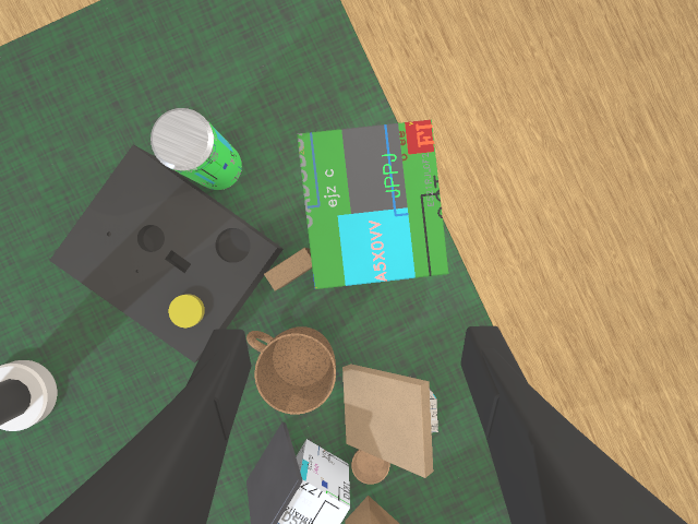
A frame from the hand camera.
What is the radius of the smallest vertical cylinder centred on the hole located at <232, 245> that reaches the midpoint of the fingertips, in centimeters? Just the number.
15
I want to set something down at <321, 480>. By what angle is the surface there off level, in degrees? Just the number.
90
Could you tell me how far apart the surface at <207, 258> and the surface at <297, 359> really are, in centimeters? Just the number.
18
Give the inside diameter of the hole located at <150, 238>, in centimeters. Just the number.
3
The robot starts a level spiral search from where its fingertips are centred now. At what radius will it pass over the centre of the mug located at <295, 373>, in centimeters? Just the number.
12
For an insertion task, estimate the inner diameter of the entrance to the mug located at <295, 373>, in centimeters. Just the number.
9
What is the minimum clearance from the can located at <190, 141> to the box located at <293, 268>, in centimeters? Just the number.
13
